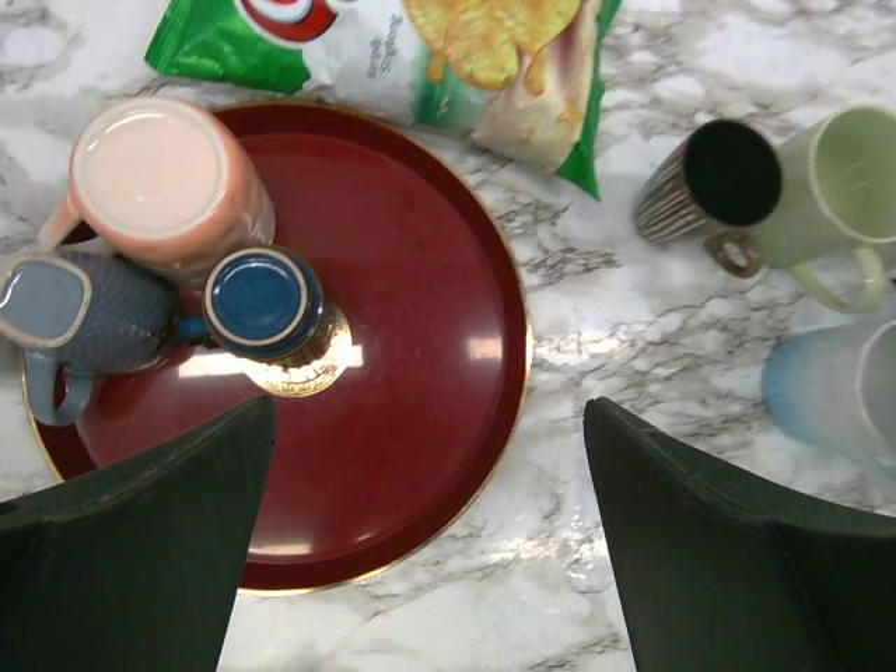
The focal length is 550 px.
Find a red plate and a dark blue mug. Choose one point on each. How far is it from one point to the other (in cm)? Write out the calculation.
Red plate: pixel (419, 350), depth ≈ 36.8 cm
Dark blue mug: pixel (262, 301), depth ≈ 27.7 cm
Offset across the image ≈ 7.8 cm
Depth offset = 36.8 - 27.7 = 9.1 cm
Distance = √(offset across the image² + depth offset²) = √(7.8² + 9.1²) = 12.0 cm
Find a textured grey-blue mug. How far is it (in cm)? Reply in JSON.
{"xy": [62, 308], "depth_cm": 25.6}
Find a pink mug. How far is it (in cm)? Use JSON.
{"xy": [168, 175], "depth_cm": 26.6}
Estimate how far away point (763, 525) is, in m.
0.065
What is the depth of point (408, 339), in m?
0.368
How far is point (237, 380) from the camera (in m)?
0.350
